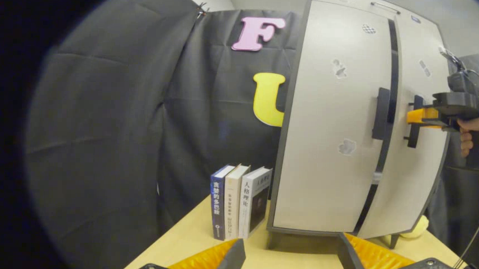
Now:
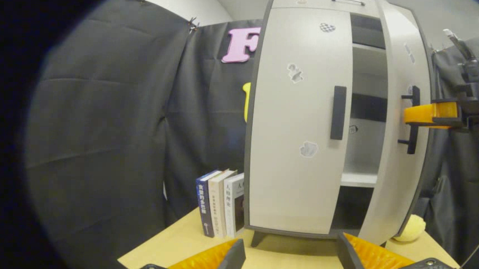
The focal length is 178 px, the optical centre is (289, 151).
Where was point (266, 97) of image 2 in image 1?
[307, 90]
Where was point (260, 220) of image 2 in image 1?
[286, 221]
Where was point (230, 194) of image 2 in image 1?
[249, 192]
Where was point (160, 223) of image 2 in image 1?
[153, 221]
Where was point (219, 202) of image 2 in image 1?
[235, 202]
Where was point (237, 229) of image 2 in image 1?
[251, 230]
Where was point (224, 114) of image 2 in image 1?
[231, 104]
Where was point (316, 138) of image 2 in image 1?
[355, 136]
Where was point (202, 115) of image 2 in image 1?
[206, 104]
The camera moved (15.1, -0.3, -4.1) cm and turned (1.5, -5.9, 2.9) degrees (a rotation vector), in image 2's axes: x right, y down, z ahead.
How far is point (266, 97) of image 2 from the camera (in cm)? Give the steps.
In image 1: (307, 90)
Lens distortion: too large to triangulate
Depth ≈ 48.3 cm
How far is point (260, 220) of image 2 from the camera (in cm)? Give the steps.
In image 1: (286, 221)
Lens distortion: too large to triangulate
Depth ≈ 55.4 cm
